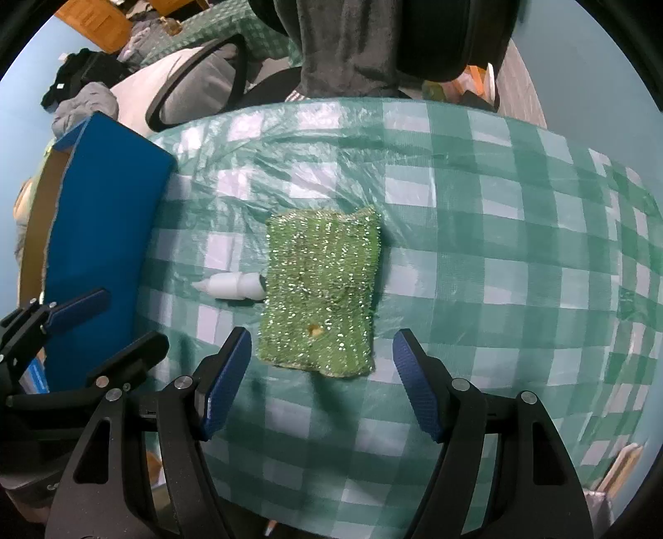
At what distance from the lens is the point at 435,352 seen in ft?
0.476

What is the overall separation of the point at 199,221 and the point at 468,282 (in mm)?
213

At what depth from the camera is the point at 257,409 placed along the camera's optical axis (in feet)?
0.561

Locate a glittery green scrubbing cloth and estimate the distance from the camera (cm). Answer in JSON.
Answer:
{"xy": [321, 292], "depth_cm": 15.4}

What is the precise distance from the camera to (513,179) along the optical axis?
5.50 inches

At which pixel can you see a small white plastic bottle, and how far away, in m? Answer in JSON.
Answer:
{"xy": [232, 285], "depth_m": 0.168}

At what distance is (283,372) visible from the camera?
0.169 meters

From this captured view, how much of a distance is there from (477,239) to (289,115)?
0.176m

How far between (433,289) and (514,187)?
0.100 m

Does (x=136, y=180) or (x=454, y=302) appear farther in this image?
(x=136, y=180)

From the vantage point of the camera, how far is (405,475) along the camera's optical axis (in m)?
0.137

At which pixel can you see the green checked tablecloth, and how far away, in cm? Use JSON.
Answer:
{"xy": [476, 248], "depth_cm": 14.5}

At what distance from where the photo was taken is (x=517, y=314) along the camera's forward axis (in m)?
0.132

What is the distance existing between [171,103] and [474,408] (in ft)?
3.567

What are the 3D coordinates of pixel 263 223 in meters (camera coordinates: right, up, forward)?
(-0.042, 0.034, 0.184)

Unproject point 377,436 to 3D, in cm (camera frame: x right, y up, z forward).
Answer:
(3.9, -11.6, 14.7)

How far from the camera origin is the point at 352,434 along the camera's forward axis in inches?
5.97

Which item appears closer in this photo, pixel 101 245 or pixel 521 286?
pixel 521 286

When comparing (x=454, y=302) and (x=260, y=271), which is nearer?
(x=454, y=302)

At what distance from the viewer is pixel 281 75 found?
0.476 m
